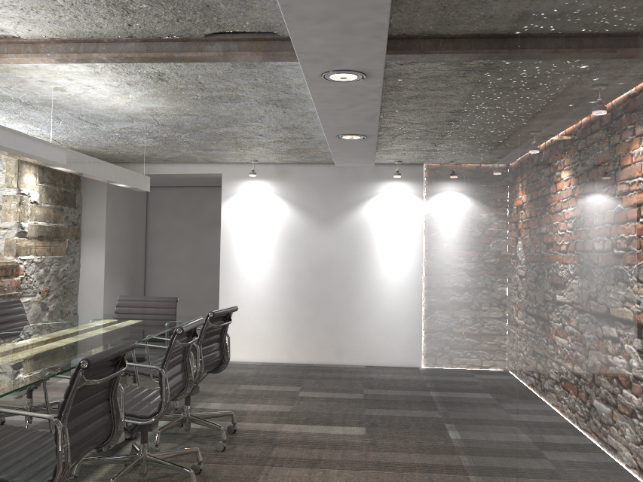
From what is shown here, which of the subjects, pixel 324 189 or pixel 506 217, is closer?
pixel 506 217

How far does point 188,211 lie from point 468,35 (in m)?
6.27

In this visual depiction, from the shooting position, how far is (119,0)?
2.52 meters

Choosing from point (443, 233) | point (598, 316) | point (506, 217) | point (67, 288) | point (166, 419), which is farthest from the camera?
point (67, 288)

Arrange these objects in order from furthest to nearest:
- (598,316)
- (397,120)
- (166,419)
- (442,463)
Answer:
(397,120), (166,419), (442,463), (598,316)

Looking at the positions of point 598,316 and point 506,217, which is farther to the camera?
point 506,217

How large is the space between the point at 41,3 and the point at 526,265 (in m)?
2.12

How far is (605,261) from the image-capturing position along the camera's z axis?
1.70 meters

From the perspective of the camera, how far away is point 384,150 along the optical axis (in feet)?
20.3

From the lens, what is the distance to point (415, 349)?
23.3ft

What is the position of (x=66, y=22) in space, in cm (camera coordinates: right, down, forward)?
(-108, -92, 278)

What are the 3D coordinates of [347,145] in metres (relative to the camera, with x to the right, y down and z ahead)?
(0.20, -0.73, 5.09)

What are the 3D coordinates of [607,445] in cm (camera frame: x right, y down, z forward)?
(71, 50, 168)

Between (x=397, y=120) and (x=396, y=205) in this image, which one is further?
(x=396, y=205)

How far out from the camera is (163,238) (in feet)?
28.5

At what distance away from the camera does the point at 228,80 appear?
12.1ft

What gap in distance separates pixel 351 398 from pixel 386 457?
156 cm

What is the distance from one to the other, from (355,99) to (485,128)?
2.26 ft

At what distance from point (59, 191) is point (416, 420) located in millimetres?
4303

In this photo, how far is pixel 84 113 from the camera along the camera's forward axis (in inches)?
183

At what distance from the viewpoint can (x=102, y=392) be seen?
2.57 meters

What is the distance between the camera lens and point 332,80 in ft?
10.2

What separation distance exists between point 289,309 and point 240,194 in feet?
4.42
